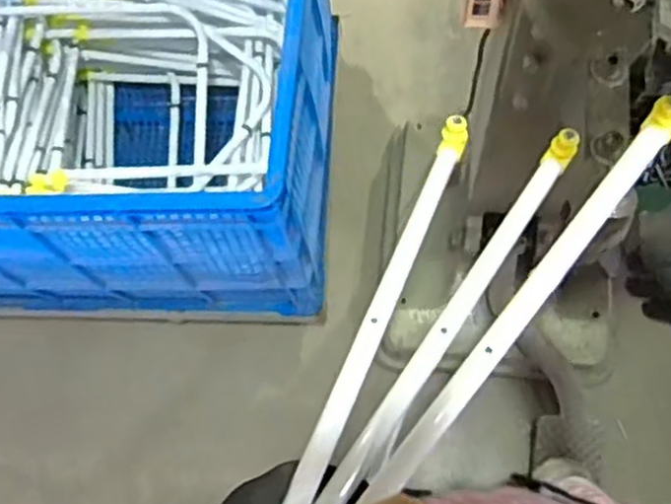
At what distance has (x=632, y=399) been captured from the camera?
1449 mm

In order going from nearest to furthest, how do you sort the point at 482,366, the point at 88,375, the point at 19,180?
the point at 482,366 < the point at 19,180 < the point at 88,375

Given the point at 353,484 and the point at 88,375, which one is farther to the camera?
the point at 88,375

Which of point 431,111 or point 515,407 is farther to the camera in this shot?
point 431,111

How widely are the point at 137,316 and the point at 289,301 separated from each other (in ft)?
1.07

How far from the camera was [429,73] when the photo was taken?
179.5 centimetres

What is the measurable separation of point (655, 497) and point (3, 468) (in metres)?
1.30

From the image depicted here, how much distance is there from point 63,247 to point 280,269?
34.3cm

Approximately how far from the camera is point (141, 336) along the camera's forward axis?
163.3 centimetres

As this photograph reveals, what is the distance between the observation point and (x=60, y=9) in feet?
4.81

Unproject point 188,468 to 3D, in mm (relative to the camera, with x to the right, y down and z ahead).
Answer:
(-301, 448, 1549)

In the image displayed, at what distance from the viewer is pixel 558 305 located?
1.45 metres

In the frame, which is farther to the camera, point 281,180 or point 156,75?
point 156,75

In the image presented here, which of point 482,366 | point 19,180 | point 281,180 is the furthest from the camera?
point 19,180

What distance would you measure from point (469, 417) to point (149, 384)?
2.238 ft

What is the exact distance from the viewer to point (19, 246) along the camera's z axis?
118.2cm

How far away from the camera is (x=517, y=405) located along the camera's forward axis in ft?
4.83

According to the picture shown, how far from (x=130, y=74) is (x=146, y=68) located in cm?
4.8

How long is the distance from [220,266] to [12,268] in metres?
0.35

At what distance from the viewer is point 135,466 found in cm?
154.9

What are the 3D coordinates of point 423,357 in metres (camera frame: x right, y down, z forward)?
(0.060, 0.072, 0.499)

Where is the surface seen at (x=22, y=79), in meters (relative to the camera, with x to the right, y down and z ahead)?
(-0.584, -0.322, 1.455)

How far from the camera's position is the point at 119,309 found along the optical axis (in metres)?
1.50
